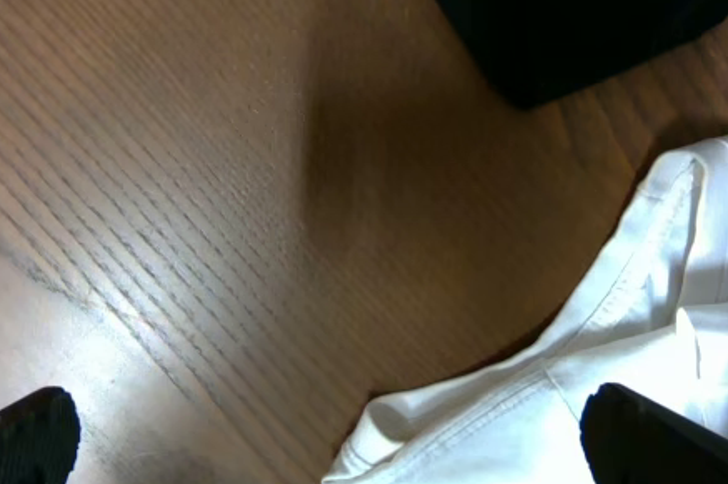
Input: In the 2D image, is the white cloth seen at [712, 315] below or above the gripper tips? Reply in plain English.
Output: In the 2D image, the white cloth seen at [712, 315] is above the gripper tips.
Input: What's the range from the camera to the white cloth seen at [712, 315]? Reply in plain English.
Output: The distance from the camera to the white cloth is 8.6 inches.
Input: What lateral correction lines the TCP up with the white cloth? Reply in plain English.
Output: The lateral move that lines the hand up with the white cloth is 6.1 inches to the right.
